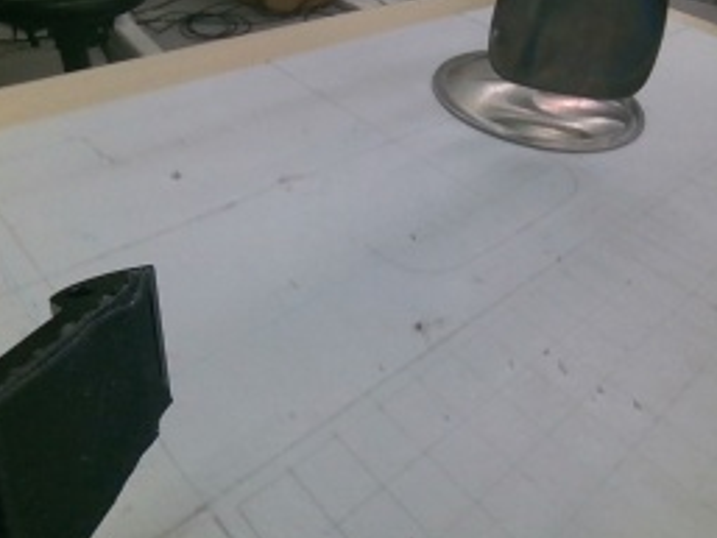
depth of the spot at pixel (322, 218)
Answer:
11.8 in
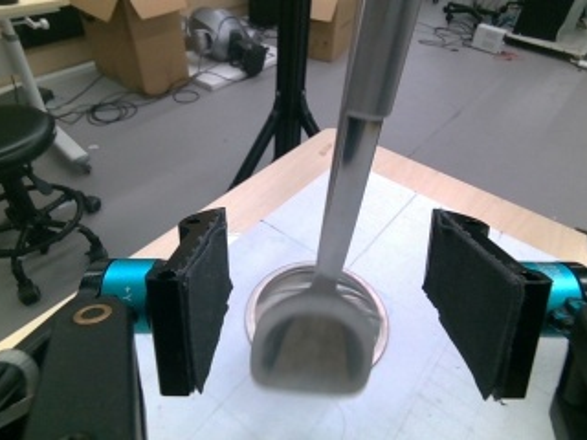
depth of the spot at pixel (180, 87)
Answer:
85.1 in
